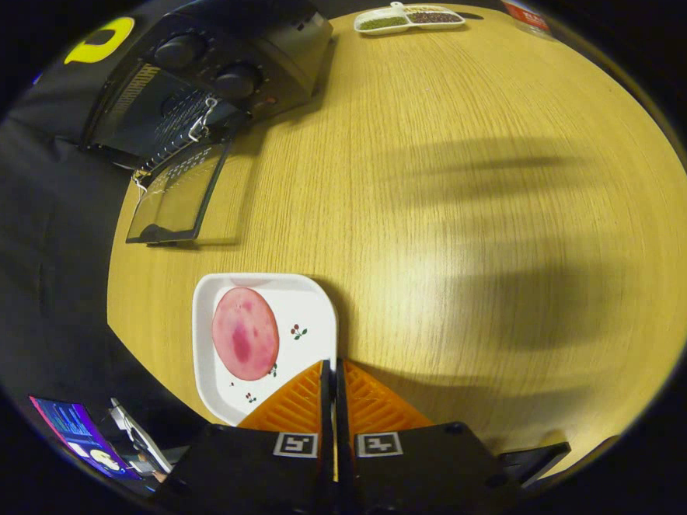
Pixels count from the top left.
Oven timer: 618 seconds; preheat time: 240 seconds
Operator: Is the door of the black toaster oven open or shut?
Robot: Open
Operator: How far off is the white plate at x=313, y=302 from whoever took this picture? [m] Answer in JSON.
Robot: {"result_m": 0.16}
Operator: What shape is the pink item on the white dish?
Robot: The pink item is a flat oval.
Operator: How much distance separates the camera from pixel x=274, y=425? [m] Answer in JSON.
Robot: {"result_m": 0.07}
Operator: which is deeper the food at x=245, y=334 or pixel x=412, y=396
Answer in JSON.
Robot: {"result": "food at x=245, y=334"}
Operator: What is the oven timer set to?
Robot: The oven timer is set to 618 seconds.
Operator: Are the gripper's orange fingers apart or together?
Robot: The gripper is closed, with its fingers together.
